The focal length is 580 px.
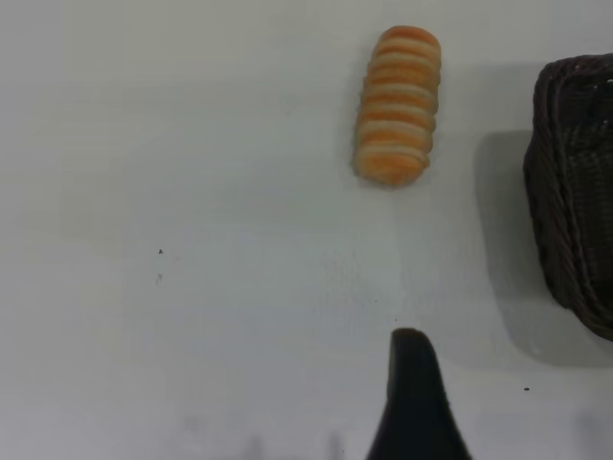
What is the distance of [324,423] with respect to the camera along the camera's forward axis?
0.425 metres

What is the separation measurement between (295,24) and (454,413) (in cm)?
36.7

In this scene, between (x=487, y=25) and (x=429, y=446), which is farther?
(x=487, y=25)

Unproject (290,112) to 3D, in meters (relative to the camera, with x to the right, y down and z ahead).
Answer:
(-0.019, -0.109, 0.515)

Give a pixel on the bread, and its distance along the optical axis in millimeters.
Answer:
[397, 103], 477 millimeters

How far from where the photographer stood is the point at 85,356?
0.436 m

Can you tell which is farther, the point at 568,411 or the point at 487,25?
the point at 487,25

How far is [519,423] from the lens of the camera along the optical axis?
0.430m

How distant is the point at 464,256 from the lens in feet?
1.553

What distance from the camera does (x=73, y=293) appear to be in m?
0.452

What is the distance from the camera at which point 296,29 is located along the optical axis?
0.546 m

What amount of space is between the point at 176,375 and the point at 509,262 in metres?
0.273

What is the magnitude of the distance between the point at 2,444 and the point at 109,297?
0.122m

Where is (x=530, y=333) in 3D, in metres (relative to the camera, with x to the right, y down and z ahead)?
(0.167, 0.074, 0.453)

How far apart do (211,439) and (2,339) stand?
6.79 inches

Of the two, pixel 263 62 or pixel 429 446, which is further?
pixel 263 62

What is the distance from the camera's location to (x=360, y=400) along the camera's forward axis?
16.97 inches

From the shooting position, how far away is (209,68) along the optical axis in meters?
0.528
